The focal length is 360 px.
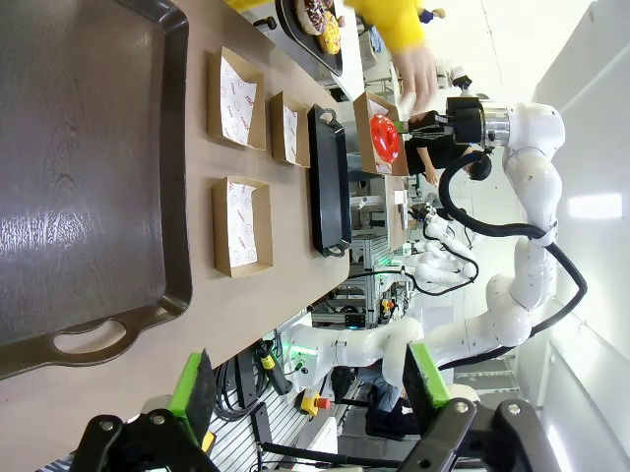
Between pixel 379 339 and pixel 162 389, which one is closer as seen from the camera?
pixel 162 389

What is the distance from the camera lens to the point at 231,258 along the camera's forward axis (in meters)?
0.53

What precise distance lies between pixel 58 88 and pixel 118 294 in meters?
0.22

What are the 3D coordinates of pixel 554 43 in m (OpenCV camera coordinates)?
(2.594, -2.121, 2.780)

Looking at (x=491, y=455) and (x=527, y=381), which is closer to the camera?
(x=491, y=455)

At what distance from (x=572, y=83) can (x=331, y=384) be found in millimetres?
3167

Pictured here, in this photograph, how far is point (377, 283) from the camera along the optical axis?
8.213 ft

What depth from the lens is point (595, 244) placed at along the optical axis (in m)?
2.27

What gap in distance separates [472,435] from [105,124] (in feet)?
1.26

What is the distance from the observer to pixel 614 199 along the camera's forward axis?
1.91 m

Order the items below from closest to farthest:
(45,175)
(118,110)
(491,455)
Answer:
(491,455) → (45,175) → (118,110)

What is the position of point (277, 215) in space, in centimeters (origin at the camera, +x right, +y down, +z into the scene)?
(-7.2, -4.8, 69.0)

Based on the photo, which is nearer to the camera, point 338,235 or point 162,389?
point 162,389

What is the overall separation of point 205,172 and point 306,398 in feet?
2.89

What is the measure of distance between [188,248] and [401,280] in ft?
8.68

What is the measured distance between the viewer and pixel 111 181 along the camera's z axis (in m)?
0.32

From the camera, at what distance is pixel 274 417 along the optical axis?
938 mm

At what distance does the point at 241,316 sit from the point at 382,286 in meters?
2.12

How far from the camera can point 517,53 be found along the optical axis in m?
3.54

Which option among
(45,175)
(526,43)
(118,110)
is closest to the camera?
(45,175)

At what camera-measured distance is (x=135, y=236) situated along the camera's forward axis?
1.159 ft

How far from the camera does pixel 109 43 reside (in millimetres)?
299

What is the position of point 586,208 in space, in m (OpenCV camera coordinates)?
(2.310, -0.266, 2.391)
